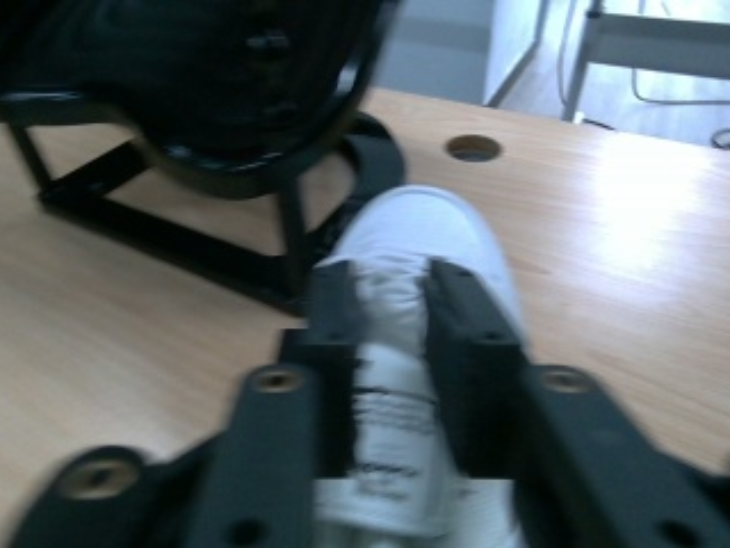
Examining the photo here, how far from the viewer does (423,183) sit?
1.305ft

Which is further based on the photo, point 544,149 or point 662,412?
point 544,149

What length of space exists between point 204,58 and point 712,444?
32.4 centimetres

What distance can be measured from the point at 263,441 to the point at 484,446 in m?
0.04

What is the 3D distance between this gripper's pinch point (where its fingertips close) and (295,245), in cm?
16.0

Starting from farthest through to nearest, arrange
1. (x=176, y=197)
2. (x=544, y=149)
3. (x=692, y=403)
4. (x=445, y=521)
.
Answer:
1. (x=544, y=149)
2. (x=176, y=197)
3. (x=692, y=403)
4. (x=445, y=521)

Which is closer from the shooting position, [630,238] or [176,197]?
[630,238]

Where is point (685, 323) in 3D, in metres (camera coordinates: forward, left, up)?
(0.283, -0.180, -0.028)

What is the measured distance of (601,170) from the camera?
40.3 centimetres

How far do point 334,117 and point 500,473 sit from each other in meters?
0.19

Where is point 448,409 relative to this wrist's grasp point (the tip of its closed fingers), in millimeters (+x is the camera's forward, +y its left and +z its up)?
(-25, -10, -17)

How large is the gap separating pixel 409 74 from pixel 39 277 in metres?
1.68

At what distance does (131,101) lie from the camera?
267 mm

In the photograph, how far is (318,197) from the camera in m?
0.39

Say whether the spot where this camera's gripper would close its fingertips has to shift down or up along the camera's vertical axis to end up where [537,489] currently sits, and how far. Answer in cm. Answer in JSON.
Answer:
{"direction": "down", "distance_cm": 2.3}

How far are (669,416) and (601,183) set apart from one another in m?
0.20

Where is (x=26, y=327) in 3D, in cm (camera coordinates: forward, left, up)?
(29.6, 20.8, -3.3)

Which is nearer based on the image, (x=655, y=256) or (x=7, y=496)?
(x=7, y=496)

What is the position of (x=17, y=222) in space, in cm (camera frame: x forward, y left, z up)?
(37.9, 27.4, 4.1)

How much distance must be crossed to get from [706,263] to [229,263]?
0.30 meters

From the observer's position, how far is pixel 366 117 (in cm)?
45.6

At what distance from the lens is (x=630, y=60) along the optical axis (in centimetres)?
152.3

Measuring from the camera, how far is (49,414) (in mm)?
251

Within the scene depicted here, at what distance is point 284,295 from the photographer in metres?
0.29

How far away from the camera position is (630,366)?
263mm

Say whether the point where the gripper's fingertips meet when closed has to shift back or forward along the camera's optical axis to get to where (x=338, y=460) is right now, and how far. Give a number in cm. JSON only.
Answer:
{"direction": "back", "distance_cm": 3.1}

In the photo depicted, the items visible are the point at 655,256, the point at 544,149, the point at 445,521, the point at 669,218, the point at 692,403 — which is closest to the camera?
the point at 445,521
